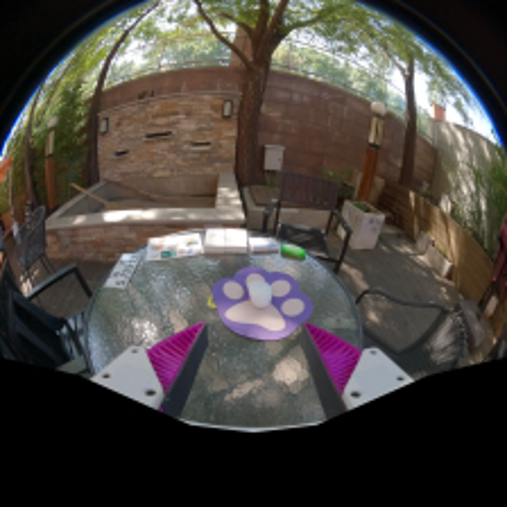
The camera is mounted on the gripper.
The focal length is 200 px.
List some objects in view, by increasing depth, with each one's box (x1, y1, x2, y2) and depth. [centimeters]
- purple paw-shaped mat: [213, 267, 312, 340], 50.9 cm
- green object: [281, 244, 306, 258], 71.2 cm
- black metal chair: [263, 172, 353, 274], 153.4 cm
- wall lantern: [369, 102, 387, 147], 174.8 cm
- white planter box: [337, 199, 385, 249], 214.3 cm
- lamp post: [355, 102, 387, 201], 234.8 cm
- wall lantern: [222, 100, 233, 118], 242.7 cm
- white electrical box: [265, 145, 285, 172], 308.0 cm

